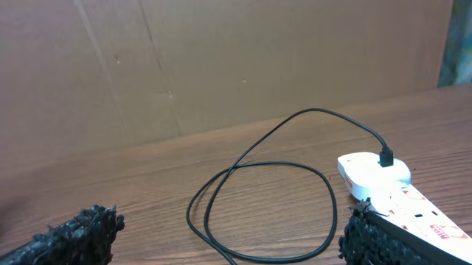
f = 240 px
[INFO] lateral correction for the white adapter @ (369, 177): right
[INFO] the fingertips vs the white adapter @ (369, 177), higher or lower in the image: lower
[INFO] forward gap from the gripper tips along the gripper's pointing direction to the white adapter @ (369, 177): 0.169 m
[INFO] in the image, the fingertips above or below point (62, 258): above
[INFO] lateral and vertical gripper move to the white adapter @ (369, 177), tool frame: right by 0.164 m, down by 0.100 m
